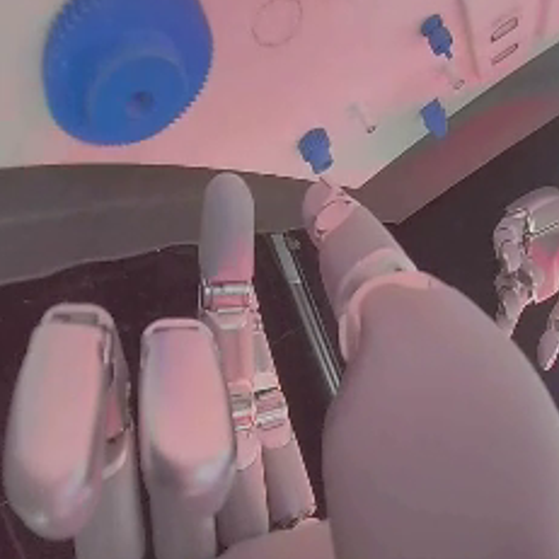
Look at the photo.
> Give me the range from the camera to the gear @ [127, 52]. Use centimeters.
approximately 9.4 centimeters
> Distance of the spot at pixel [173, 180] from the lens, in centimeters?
approximately 21.5 centimeters
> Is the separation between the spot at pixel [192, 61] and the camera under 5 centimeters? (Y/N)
N
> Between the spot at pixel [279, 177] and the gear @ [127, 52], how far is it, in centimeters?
approximately 19.2 centimeters
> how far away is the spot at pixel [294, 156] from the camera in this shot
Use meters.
approximately 0.249 meters
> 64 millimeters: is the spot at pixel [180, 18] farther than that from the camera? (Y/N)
Y
